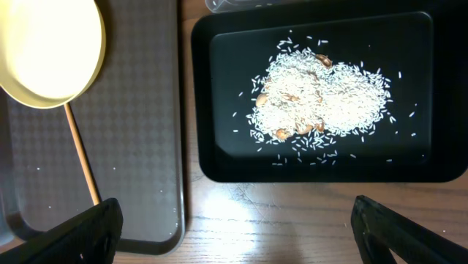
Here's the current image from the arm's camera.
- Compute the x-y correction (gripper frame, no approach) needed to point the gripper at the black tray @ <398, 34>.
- Right 18.1 cm and up 6.1 cm.
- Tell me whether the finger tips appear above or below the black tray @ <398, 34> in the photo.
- Below.
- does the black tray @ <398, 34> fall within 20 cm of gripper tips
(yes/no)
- No.
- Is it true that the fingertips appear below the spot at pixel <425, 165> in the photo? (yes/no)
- Yes.
